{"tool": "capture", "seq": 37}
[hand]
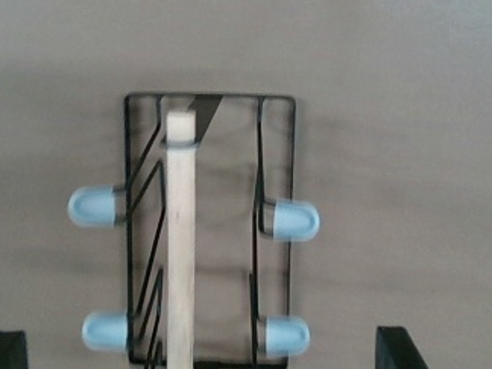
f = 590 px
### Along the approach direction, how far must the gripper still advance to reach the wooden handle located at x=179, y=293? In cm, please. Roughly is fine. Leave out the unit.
12

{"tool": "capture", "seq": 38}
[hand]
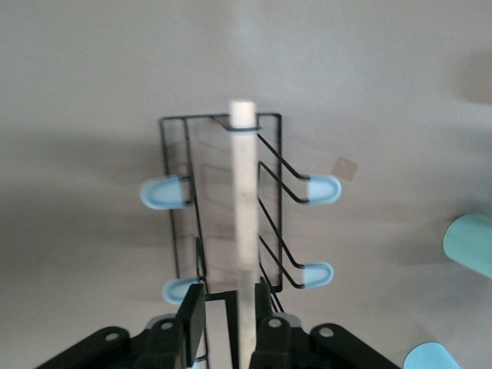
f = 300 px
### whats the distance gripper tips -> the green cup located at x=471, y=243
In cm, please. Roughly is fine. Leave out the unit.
38

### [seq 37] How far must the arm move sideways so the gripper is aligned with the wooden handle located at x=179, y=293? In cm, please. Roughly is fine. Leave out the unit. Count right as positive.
-2

